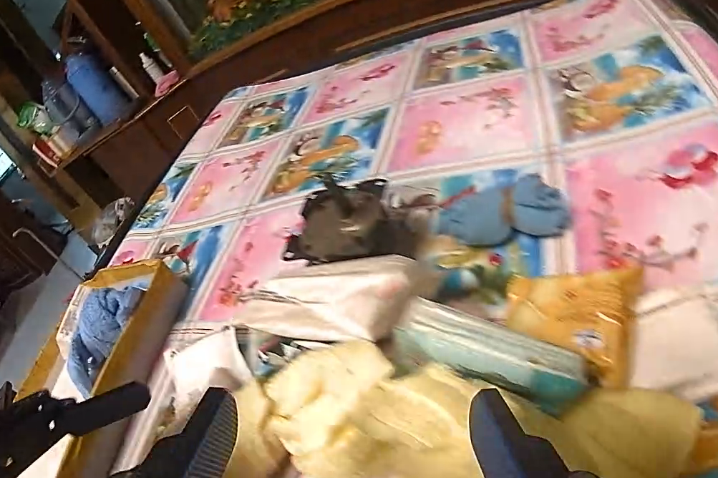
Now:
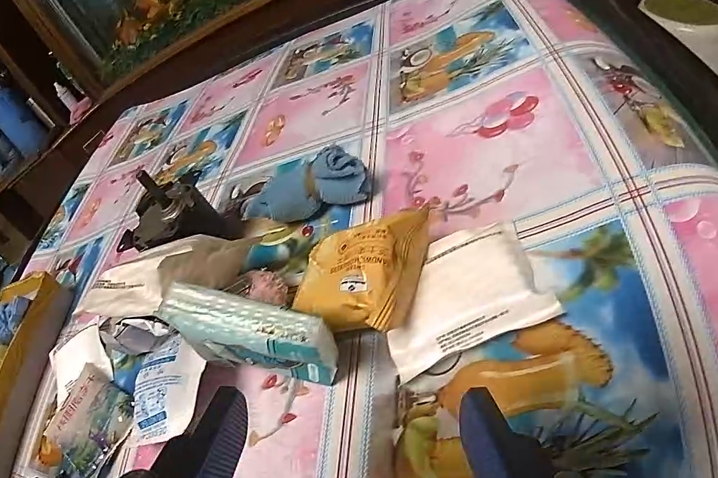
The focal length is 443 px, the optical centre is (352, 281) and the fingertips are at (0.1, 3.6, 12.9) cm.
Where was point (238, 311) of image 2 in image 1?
[503, 338]
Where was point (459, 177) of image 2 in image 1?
[650, 226]
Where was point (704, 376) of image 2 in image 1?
out of view
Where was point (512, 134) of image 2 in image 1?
[697, 189]
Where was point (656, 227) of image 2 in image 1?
out of view
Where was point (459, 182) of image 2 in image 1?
[651, 231]
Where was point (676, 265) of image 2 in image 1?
out of view
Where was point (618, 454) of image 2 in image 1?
out of view
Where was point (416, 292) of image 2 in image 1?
[632, 348]
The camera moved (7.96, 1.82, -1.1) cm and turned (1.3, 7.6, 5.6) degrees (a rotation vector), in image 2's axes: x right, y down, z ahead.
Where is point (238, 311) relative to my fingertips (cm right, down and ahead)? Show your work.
Same point in image 1: (503, 338)
Lens distortion: small
Corrected for the turn = (503, 338) rotated by (-1.3, -7.6, -5.6) degrees = (445, 334)
Shift in x = 445 − 238 = 207 px
Pixels from centre = 445 − 352 = 93 px
Depth = (focal length × move right − pixels from centre × move ahead) ÷ shift = (443 × 7.96 − 93 × (-1.1)) ÷ 207 = (3526.28 − (-102.3)) ÷ 207 = 3628.58 ÷ 207 = 17.5 cm
Right of the camera = (x − centre x) × depth ÷ focal length = (238 − 352) × 17.5 ÷ 443 = -4.5 cm
Down from the camera = (y − centre y) × depth ÷ focal length = (311 − 281) × 17.5 ÷ 443 = 1.2 cm
From the fingertips = (right, down, depth) − fingertips = (-4.5, 1.2, 17.5) − (0.1, 3.6, 12.9) = (-4.6, -2.4, 4.6) cm
Between the fingers? no
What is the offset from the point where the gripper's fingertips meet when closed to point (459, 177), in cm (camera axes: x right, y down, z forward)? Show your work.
Same point in image 1: (650, 226)
Lens distortion: too large to triangulate
Depth ≈ 25.0 cm
Right of the camera ≈ 6.3 cm
Down from the camera ≈ -6.1 cm
From the fingertips = (right, down, depth) − fingertips = (6.3, -6.1, 25.0) − (0.1, 3.6, 12.9) = (6.2, -9.7, 12.1) cm
Between the fingers? no
